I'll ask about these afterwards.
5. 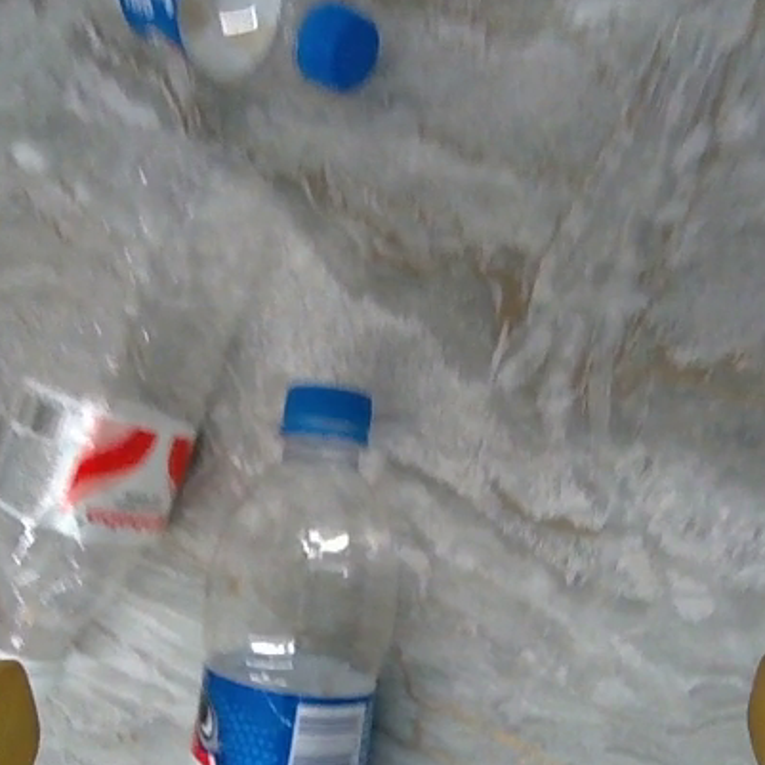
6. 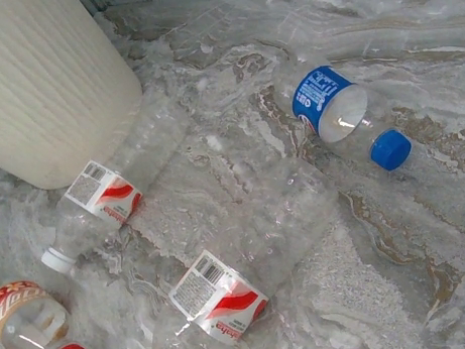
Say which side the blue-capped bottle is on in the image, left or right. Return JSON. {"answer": "right"}
